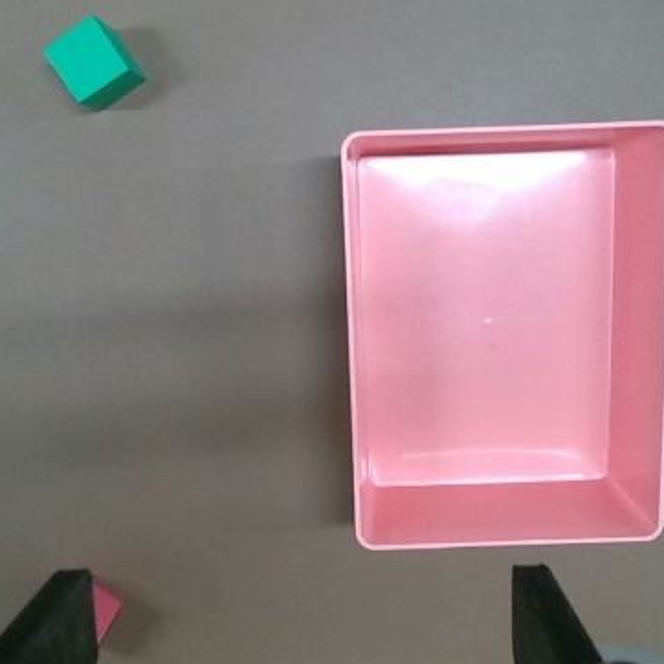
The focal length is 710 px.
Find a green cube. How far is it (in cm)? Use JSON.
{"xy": [92, 59], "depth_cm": 54.4}
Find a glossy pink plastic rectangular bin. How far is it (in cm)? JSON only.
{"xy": [512, 250], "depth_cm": 61.5}
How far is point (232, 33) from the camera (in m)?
0.588
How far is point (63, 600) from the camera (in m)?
0.133
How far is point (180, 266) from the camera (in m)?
0.624
